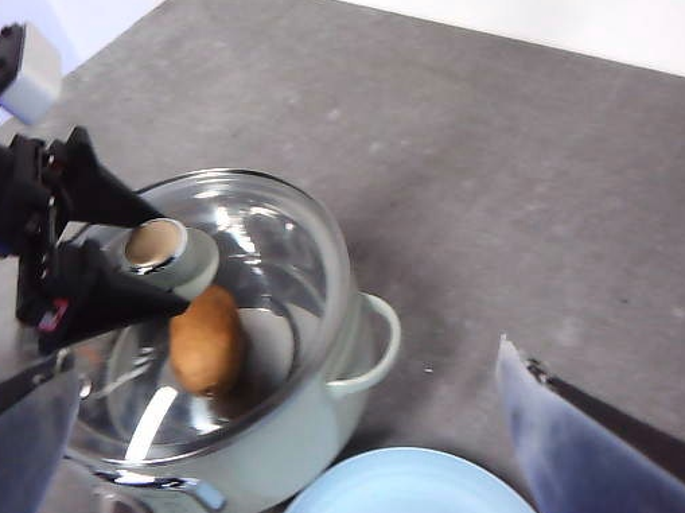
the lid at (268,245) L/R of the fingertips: Left.
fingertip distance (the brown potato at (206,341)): 0.305 metres.
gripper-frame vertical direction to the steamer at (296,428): Down.
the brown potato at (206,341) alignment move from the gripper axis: Left by 0.061 metres, down by 0.143 metres.
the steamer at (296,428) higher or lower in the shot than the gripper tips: Lower.
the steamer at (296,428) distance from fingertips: 0.265 metres.
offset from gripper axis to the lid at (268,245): Left by 0.020 metres, down by 0.106 metres.
